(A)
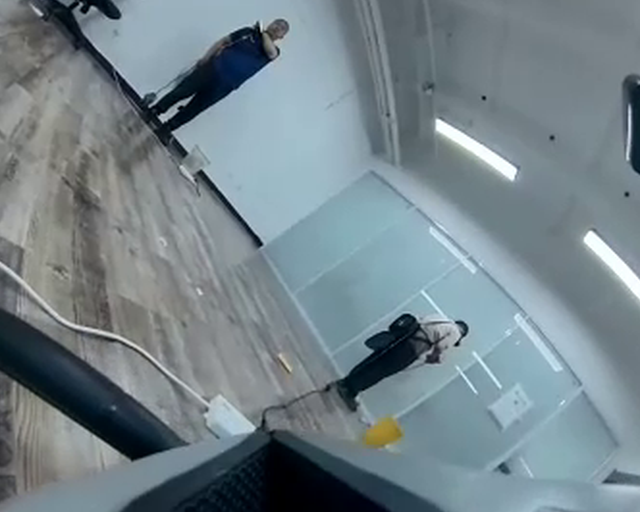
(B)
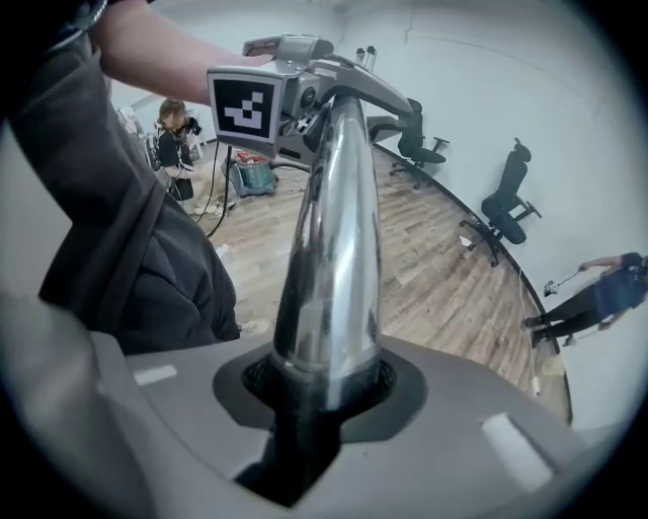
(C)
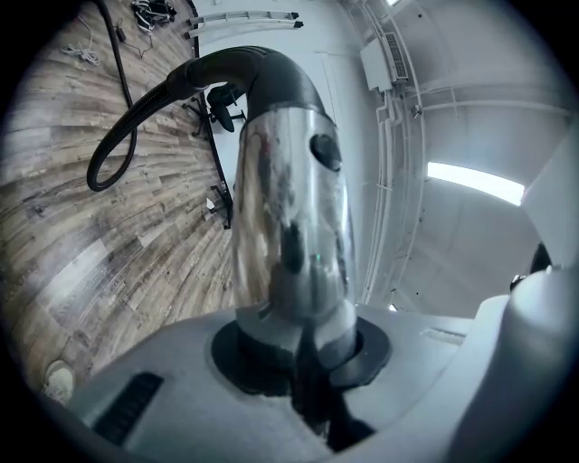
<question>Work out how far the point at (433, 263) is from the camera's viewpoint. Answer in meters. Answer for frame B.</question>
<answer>about 1.10 m</answer>
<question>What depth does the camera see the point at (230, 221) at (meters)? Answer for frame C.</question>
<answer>about 2.02 m</answer>
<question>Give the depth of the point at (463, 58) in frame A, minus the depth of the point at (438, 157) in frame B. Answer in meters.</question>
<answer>2.03 m</answer>
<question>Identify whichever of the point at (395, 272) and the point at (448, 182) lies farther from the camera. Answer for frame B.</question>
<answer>the point at (448, 182)</answer>
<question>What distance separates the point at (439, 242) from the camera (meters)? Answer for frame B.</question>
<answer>about 1.23 m</answer>
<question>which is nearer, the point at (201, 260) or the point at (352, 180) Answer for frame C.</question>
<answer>the point at (201, 260)</answer>
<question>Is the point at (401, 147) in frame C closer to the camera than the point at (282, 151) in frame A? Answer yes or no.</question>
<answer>yes</answer>
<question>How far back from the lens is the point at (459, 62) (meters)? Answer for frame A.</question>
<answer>about 3.61 m</answer>
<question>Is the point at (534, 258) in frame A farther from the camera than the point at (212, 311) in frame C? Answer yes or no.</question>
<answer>yes</answer>
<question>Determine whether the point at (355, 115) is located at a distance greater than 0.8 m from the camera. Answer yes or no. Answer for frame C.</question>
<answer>yes</answer>
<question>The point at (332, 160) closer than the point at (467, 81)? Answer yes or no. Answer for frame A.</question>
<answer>no</answer>
